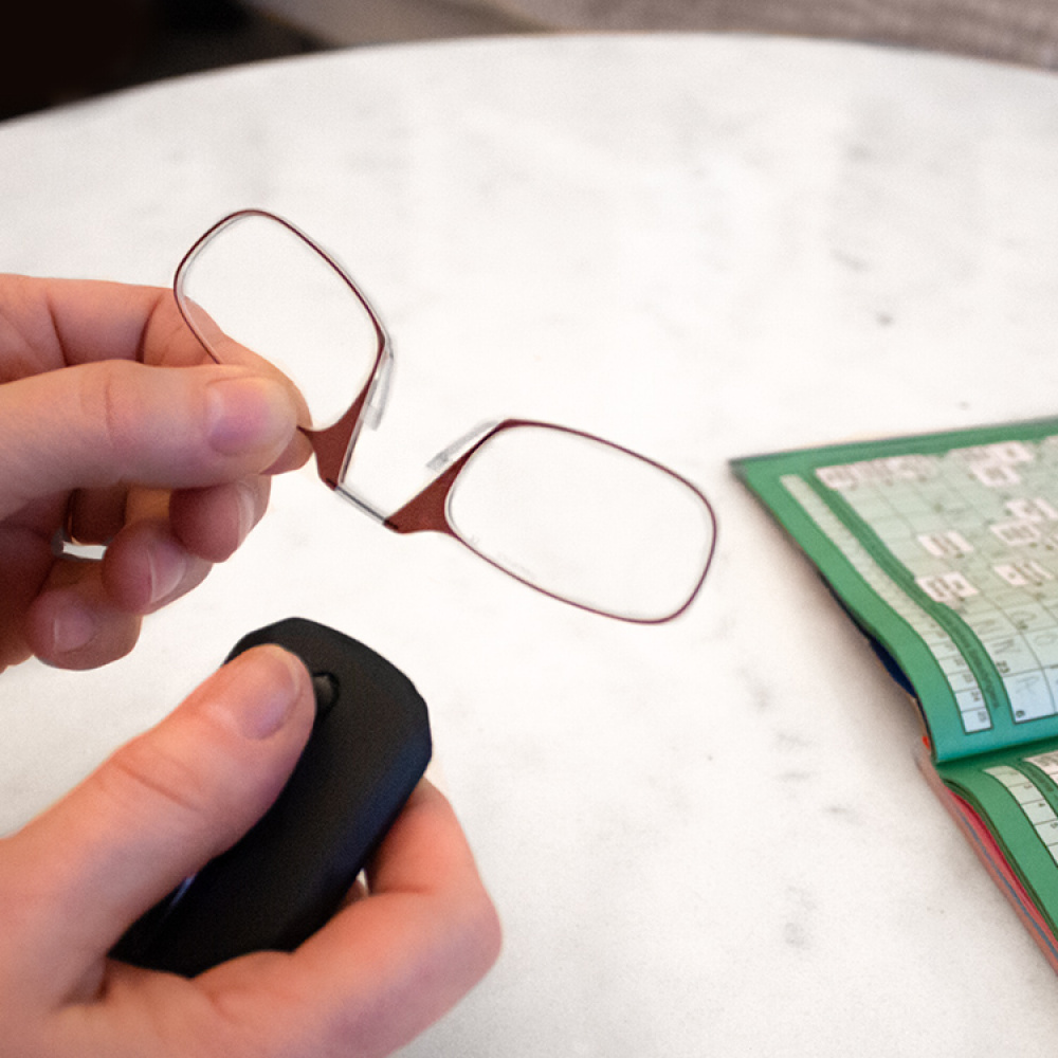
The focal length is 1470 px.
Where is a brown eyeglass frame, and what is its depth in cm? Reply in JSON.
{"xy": [439, 488], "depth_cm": 25.0}
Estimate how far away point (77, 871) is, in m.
0.178
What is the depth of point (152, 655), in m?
0.262
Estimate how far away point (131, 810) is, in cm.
18.1
